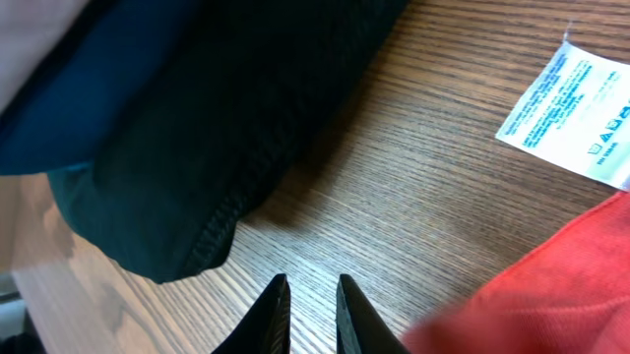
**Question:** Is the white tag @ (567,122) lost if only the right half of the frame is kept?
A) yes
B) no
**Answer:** B

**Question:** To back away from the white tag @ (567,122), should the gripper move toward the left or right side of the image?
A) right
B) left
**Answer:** B

